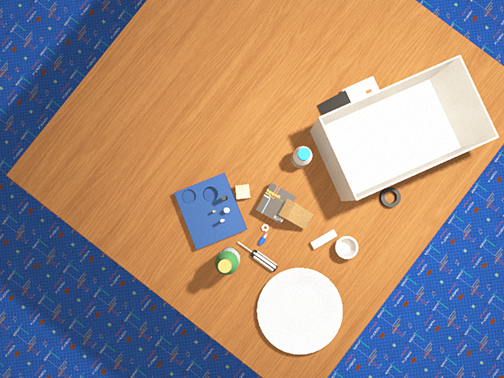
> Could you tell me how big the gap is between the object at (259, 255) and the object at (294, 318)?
about 0.012m
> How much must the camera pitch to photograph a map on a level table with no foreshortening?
about 3 deg
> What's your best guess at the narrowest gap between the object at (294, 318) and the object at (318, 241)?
about 0.052m
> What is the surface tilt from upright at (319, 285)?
about 67 deg
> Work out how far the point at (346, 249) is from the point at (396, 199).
about 0.185m
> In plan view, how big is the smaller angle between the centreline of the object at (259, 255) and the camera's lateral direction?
about 35 deg
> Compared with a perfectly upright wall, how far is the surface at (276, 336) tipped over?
about 65 deg
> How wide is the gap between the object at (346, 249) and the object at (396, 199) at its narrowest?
about 0.124m
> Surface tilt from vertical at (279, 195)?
about 90 deg
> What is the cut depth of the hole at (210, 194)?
about 0.020m
